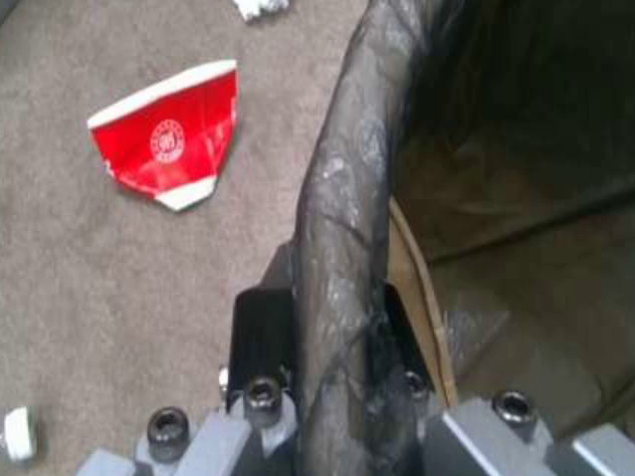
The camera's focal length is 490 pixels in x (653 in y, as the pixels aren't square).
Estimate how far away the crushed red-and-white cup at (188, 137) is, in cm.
51.5
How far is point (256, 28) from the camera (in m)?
0.666
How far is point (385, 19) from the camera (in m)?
0.125
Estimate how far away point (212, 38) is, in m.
0.654
